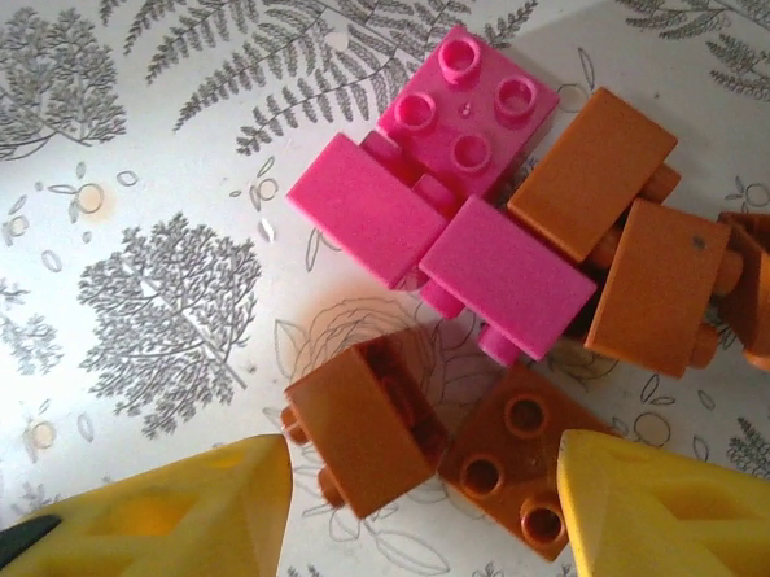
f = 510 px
Determine whether the gripper is lined up with the small orange-brown plastic brick located at (499,460) to a tolerance of 1 centimetre. Format: JSON
Answer: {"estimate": false}
How much higher or lower than the tool line is the orange brick located at (606,161), as seen by the wrist camera in cm? Format: JSON Positive means up.
Answer: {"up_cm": 4.8}
Which side of the fingers is the orange brick located at (606,161) on, and how far over in cm? Format: JSON Positive means right.
Answer: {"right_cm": 3.7}
What forward distance along the gripper's axis separates the fingertips from the small orange-brown plastic brick located at (499,460) in cm? Format: JSON
Answer: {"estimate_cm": 1.1}
